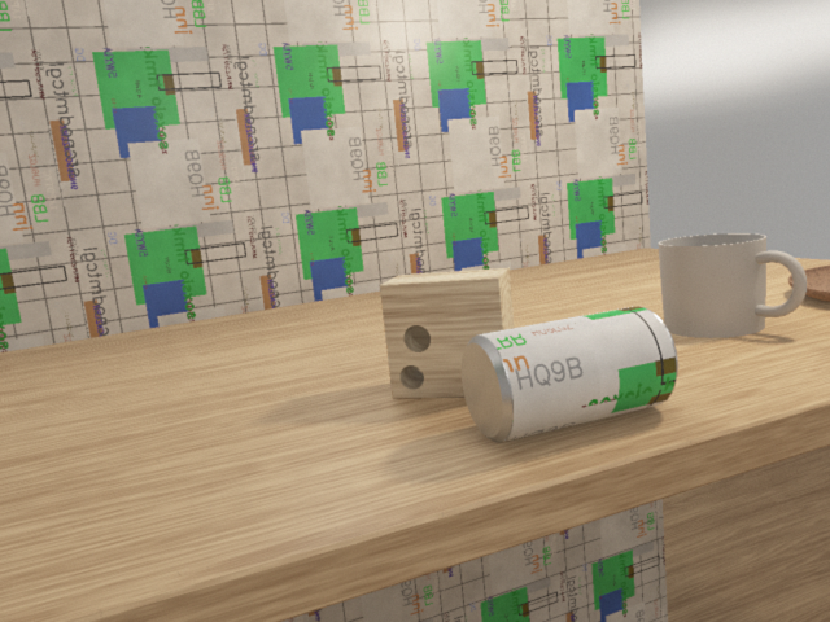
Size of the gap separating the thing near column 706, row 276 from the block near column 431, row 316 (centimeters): 17.5
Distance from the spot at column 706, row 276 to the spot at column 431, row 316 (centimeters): 25.7
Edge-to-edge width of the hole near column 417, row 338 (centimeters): 2.1
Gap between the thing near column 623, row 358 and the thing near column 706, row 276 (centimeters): 16.5
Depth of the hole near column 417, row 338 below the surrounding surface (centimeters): 2.0
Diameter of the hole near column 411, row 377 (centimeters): 1.9
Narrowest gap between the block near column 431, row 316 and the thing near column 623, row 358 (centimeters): 3.8
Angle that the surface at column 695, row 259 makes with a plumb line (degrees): 1
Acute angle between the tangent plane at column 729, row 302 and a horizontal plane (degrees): 88
